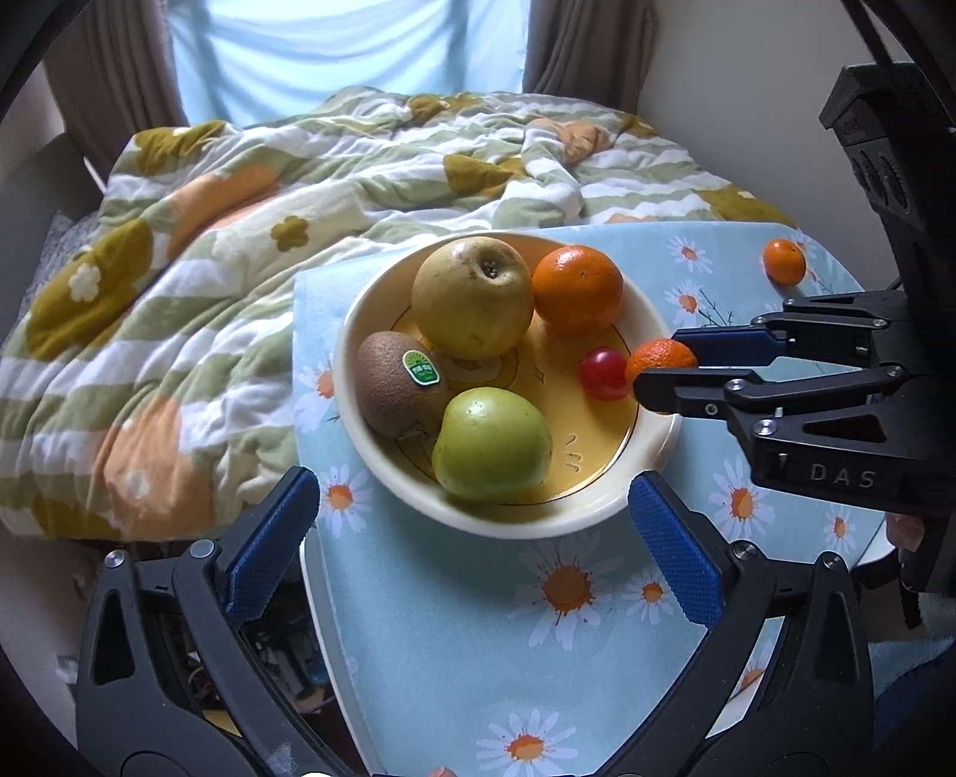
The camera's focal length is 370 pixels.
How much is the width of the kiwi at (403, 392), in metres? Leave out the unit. 0.047
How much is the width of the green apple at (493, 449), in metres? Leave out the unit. 0.050
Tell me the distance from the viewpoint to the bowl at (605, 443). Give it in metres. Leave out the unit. 0.199
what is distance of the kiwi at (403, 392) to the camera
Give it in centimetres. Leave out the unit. 16.9
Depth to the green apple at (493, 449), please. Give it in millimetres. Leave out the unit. 146
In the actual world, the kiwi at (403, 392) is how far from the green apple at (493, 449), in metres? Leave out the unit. 0.051
